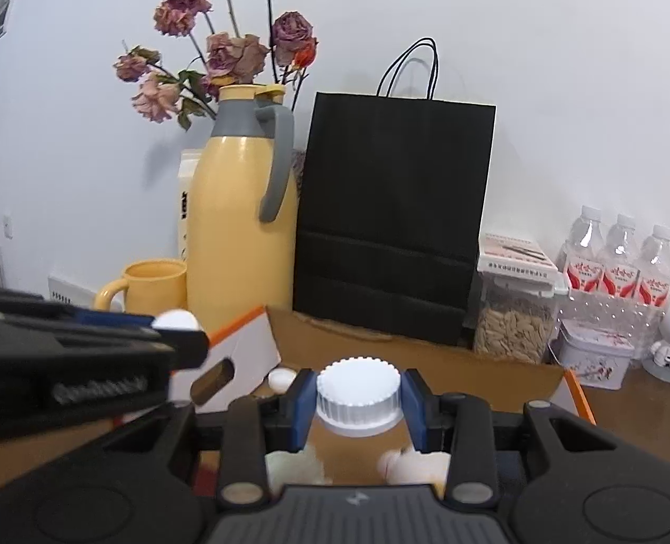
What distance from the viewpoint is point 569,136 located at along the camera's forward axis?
0.483 m

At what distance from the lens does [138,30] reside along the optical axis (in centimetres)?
71.7

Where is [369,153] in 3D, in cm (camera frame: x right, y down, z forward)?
(4.4, -15.7, 50.0)

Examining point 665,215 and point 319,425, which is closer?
point 319,425

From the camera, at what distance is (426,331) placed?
19.96 inches

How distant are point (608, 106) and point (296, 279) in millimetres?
551

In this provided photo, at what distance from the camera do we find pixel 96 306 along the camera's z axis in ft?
1.372

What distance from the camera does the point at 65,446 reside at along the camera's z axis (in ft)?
0.828

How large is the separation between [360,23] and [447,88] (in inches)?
7.34

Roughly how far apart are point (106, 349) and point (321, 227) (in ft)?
1.527

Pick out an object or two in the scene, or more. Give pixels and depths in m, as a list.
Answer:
- box (411, 354): 0.373 m
- ribbed white cap (359, 393): 0.137 m
- pale plush toy (414, 467): 0.224 m

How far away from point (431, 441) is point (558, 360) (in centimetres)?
44.7

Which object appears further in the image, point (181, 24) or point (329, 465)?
point (181, 24)

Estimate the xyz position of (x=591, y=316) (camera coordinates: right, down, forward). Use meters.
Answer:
(0.370, 0.063, 0.476)

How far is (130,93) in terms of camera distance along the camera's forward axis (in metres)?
0.761

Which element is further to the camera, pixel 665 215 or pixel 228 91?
pixel 665 215

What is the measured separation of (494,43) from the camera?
1.605 ft

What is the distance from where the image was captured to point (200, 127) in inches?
27.89
